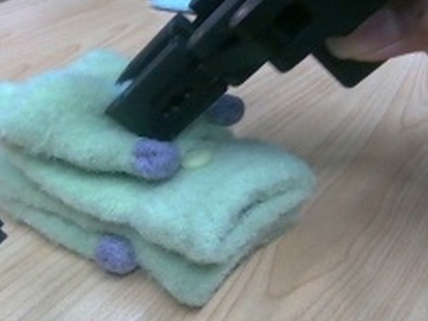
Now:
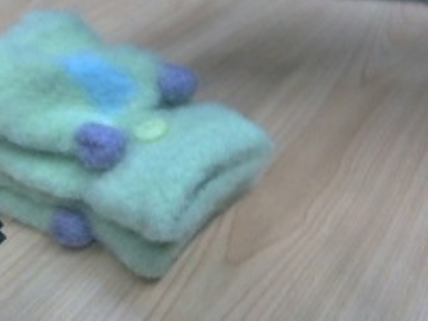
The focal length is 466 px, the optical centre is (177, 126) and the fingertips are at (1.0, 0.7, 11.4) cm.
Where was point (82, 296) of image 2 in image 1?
out of view
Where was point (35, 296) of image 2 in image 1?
[78, 319]
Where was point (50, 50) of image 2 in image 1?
[105, 80]
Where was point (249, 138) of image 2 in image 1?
[292, 168]
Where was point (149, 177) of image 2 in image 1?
[195, 199]
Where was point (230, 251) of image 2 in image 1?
[271, 285]
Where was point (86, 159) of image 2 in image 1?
[144, 168]
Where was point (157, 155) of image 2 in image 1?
[202, 180]
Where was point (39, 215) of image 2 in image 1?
[85, 240]
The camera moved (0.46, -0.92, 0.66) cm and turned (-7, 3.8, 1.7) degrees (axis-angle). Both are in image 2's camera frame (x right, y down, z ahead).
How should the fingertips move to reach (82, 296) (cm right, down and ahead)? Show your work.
Same point in image 1: out of view, so can't triangulate
Estimated depth: about 14.7 cm
Right of the camera = (x - centre x) * depth / focal length = (82 - 177) * 14.7 / 466 = -3.0 cm
Down from the camera = (y - centre y) * depth / focal length = (296 - 126) * 14.7 / 466 = 5.4 cm
From the fingertips = (right, down, depth) - fingertips = (-3.0, 5.4, 14.7) - (1.0, 0.7, 11.4) = (-4.0, 4.7, 3.3) cm
Between the fingers? no
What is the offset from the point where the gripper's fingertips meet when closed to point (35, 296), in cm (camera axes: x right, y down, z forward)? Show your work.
Same point in image 1: (78, 319)
Lens distortion: small
Without the rotation = (78, 319) rotated by (7, -3.8, -1.7) degrees = (55, 261)
Parallax in y = 261 - 296 = -35 px
Pixels from centre = 261 - 126 = 135 px
Depth = (focal length * move down - pixels from centre * move ahead) / parallax = (466 * (-0.92) - 135 * 0.66) / (-35) = (-428.72 - 89.1) / (-35) = -517.82 / (-35) = 14.8 cm
Right of the camera = (x - centre x) * depth / focal length = (35 - 177) * 14.8 / 466 = -4.5 cm
Down from the camera = (y - centre y) * depth / focal length = (296 - 126) * 14.8 / 466 = 5.4 cm
From the fingertips = (right, down, depth) - fingertips = (-4.5, 5.4, 14.8) - (1.0, 0.7, 11.4) = (-5.5, 4.7, 3.4) cm
Between the fingers? no
